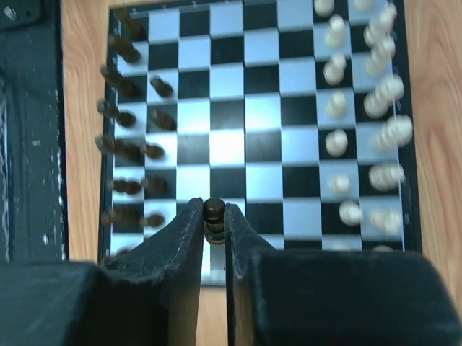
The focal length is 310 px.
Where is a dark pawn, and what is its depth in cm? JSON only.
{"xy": [162, 88], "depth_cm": 28.6}
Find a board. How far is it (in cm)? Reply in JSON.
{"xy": [239, 53], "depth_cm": 29.1}
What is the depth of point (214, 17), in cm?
30.0
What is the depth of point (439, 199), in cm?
26.2
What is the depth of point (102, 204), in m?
0.30
